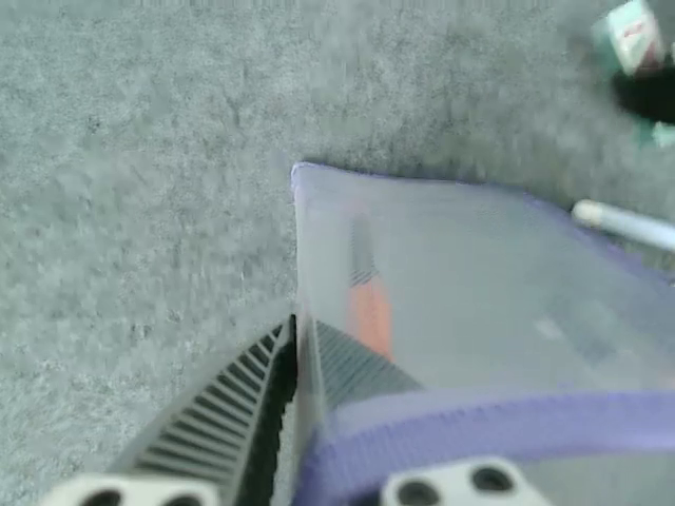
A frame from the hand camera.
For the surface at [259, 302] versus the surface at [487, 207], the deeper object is the surface at [259, 302].
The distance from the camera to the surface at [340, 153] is 27.2 cm.
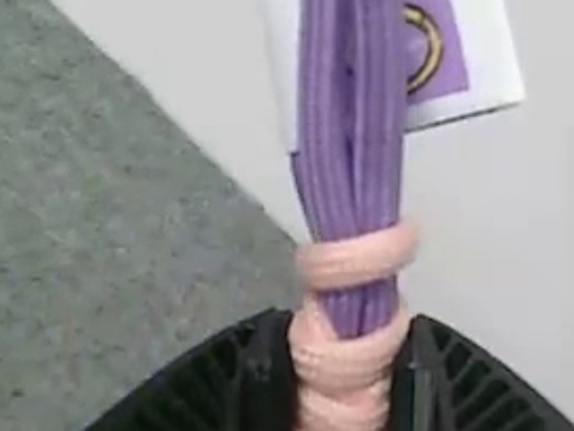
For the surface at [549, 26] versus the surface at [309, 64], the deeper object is the surface at [549, 26].
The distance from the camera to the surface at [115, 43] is 60.5 cm.
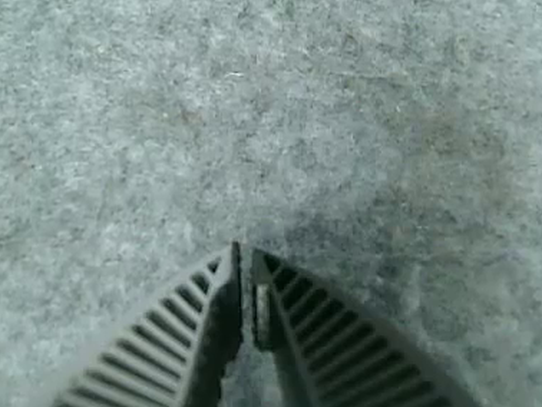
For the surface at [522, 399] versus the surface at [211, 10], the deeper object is the surface at [211, 10].
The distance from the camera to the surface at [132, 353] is 10.4 cm.
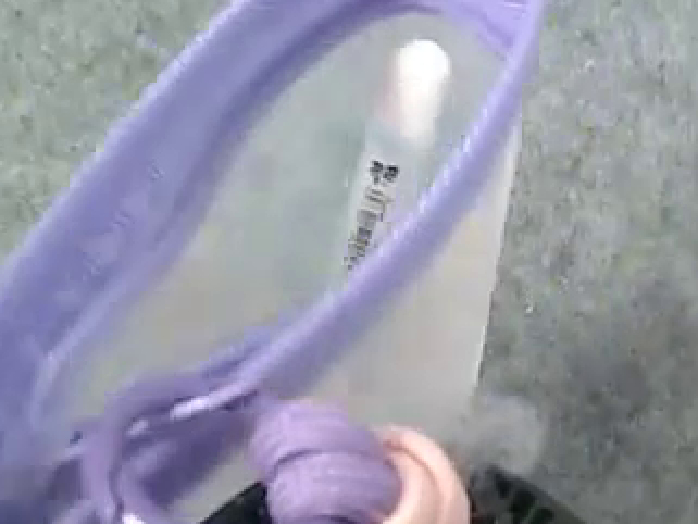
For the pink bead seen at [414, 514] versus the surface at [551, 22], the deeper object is the surface at [551, 22].
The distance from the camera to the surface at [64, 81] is 36.8 cm.
